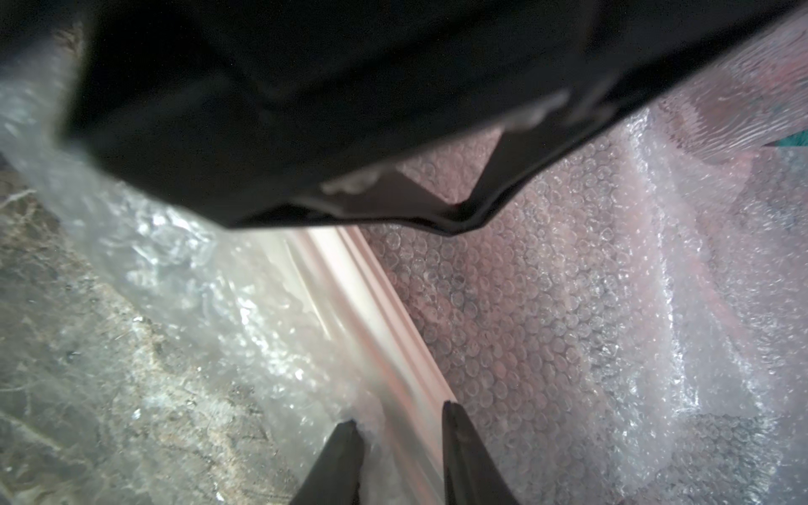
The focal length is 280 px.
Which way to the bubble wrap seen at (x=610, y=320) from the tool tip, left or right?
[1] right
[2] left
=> 1
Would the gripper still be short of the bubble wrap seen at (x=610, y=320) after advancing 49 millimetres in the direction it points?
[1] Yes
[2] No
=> 1
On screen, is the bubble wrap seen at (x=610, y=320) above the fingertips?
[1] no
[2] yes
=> 2
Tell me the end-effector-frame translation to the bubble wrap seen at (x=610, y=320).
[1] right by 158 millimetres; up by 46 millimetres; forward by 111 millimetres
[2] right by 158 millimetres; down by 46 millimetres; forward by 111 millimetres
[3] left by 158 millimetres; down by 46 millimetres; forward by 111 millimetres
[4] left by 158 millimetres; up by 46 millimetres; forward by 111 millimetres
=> 2
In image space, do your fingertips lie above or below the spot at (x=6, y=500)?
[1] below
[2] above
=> 2
